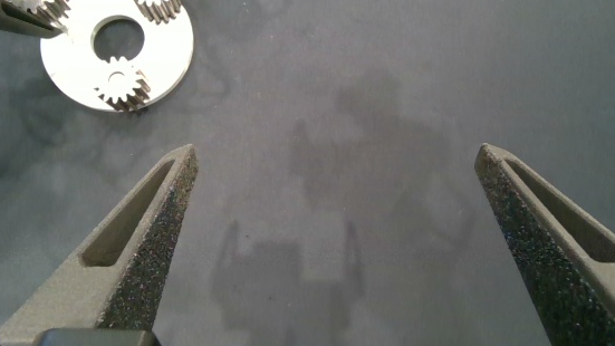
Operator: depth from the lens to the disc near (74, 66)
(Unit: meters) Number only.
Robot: 0.326
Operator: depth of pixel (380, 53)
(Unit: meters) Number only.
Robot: 0.363
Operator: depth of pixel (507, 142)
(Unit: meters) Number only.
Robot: 0.358
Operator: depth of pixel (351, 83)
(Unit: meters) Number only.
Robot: 0.355
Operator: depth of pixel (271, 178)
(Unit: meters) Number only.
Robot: 0.334
